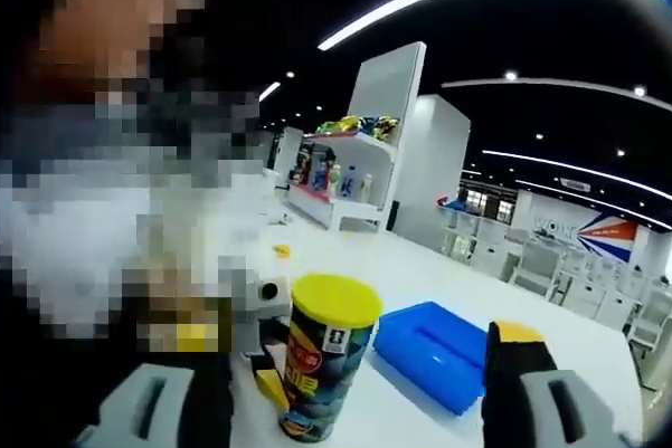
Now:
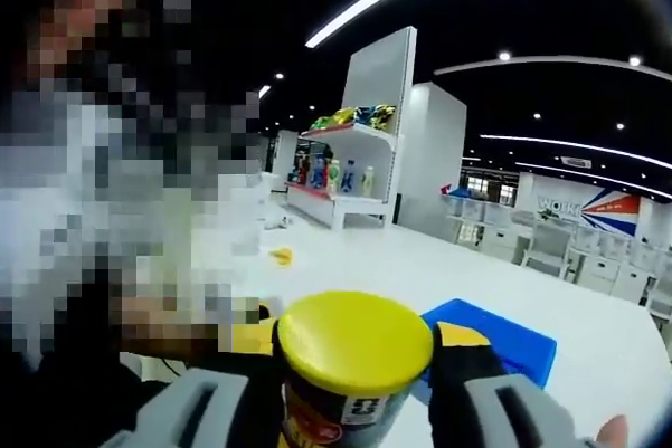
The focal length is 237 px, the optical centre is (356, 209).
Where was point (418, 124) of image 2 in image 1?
[422, 134]
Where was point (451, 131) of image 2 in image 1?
[453, 143]
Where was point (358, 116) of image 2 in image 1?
[362, 126]
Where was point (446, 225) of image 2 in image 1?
[440, 236]
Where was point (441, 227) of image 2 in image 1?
[434, 237]
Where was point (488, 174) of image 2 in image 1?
[487, 189]
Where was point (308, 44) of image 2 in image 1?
[320, 46]
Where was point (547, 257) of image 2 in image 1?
[535, 276]
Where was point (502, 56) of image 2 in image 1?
[509, 76]
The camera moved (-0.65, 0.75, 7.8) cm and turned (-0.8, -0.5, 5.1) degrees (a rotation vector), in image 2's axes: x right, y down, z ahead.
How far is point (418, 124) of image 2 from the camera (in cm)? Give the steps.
Same point in image 1: (422, 134)
Lens distortion: small
Without the rotation = (422, 134) rotated by (0.8, 0.5, -5.1) degrees = (417, 124)
Disparity in x = 417 − 418 = -1 px, too small to triangulate
Depth ≈ 284.8 cm
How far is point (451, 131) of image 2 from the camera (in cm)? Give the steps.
Same point in image 1: (453, 143)
Lens distortion: too large to triangulate
Depth ≈ 314.8 cm
